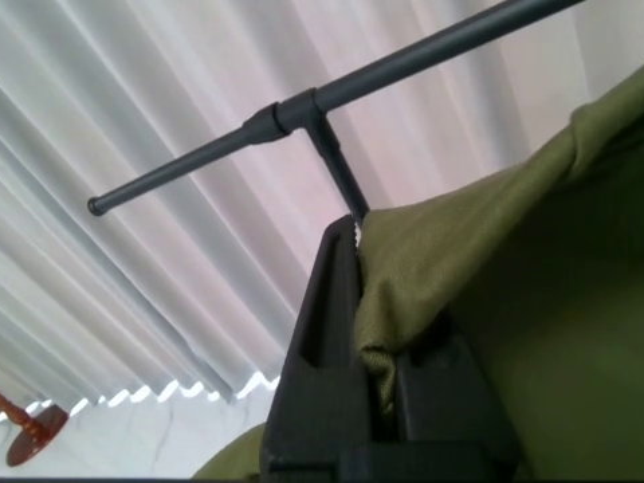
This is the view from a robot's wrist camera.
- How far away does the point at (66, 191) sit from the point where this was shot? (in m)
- 1.41 metres.
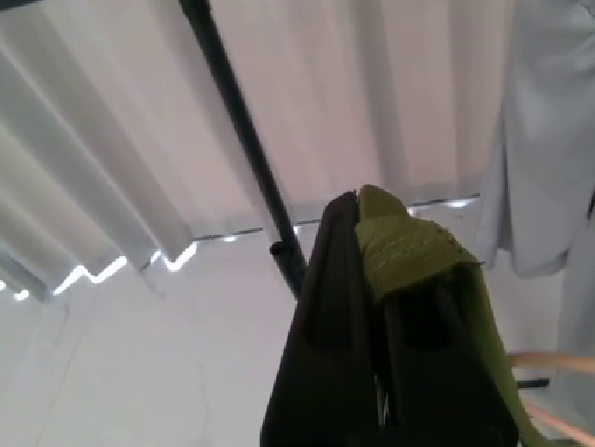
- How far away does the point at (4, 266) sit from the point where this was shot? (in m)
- 1.62 metres.
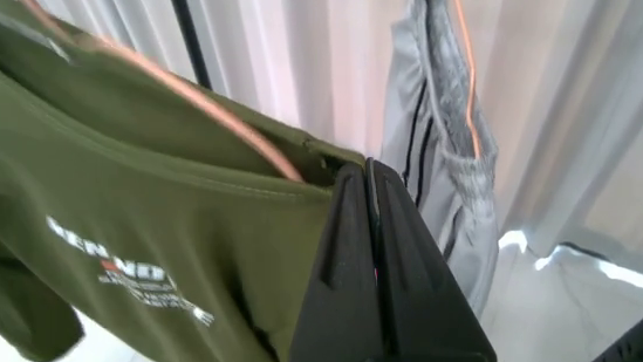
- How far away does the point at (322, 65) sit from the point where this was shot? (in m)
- 1.35 metres.
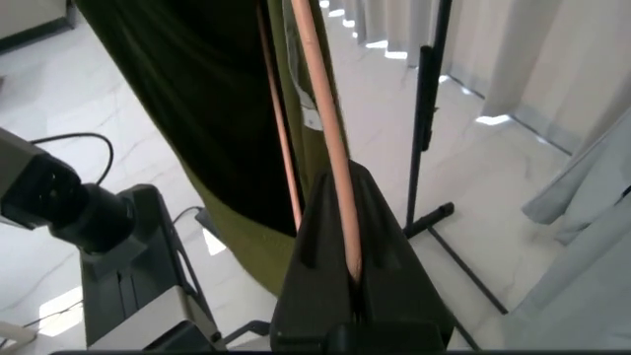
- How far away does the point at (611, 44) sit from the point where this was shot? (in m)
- 0.94 metres.
